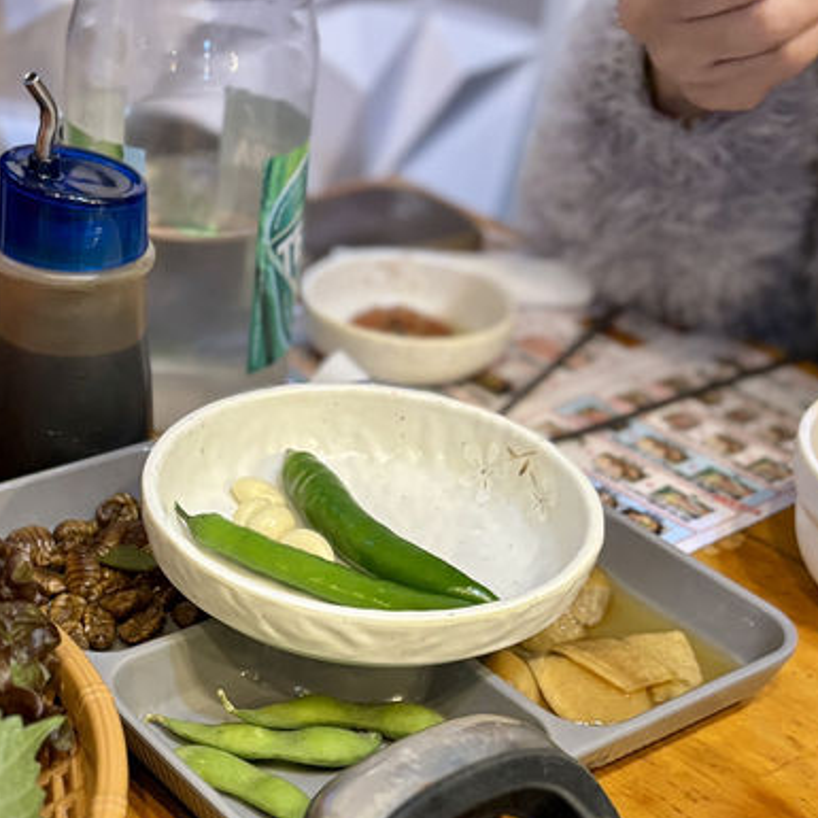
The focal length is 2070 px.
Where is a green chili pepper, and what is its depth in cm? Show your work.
Position in the image: (311, 570)
Edges: (179, 515), (459, 610)
Size in pixels = sqrt((459 - 179)^2 + (610 - 515)^2) = 296 px
Physical size ≈ 8.9 cm
Depth = focal length * physical size / size in pixels = 2070 * 8.9 / 296 = 62.2 cm
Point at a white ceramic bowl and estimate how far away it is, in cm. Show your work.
Position in the image: (400, 487)
Edges: (145, 487), (600, 542)
Size in pixels = sqrt((600 - 145)^2 + (542 - 487)^2) = 458 px
Physical size ≈ 14.6 cm
Depth = focal length * physical size / size in pixels = 2070 * 14.6 / 458 = 66.0 cm
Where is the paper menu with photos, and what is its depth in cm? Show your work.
Position in the image: (659, 415)
Edges: (502, 360), (791, 466)
Size in pixels = sqrt((791 - 502)^2 + (466 - 360)^2) = 308 px
Physical size ≈ 12.2 cm
Depth = focal length * physical size / size in pixels = 2070 * 12.2 / 308 = 82.0 cm
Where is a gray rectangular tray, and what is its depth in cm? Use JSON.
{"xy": [451, 685], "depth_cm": 63.5}
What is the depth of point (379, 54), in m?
1.088
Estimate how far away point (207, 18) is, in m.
0.760
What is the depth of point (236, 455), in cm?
67.4
